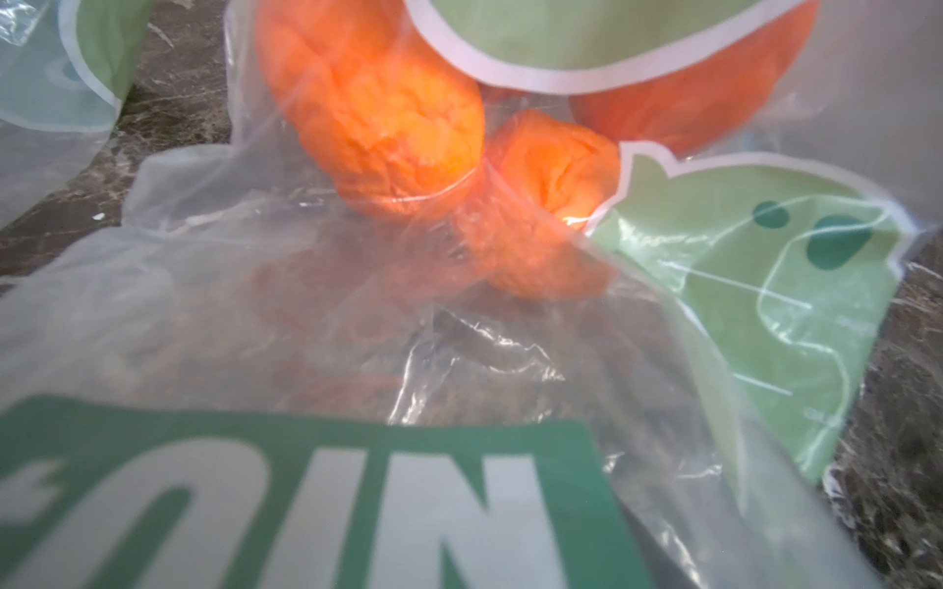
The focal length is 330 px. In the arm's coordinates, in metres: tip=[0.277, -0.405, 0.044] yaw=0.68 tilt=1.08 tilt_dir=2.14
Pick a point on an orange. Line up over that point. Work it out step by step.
Orange: pixel (384, 111)
Going straight down, the gripper lands at: (450, 491)
Gap right in the image: about -0.035 m
Gap up in the image: about 0.087 m
Image right, in the arm's axes = (cos(yaw), sin(yaw)) = (cos(0.68), sin(0.68)) = (0.778, 0.629)
Image up, in the arm's axes = (-sin(yaw), cos(yaw)) = (-0.629, 0.778)
Move = gap right * image right + gap up * image up = -0.035 * (0.778, 0.629) + 0.087 * (-0.629, 0.778) = (-0.082, 0.046) m
Goal = tip + move = (0.277, -0.405) + (-0.082, 0.046) = (0.195, -0.359) m
Length of the move = sqrt((-0.082)^2 + 0.046^2) = 0.094 m
Lined up before moving (within 0.02 m)? 0.094 >= 0.02, so no
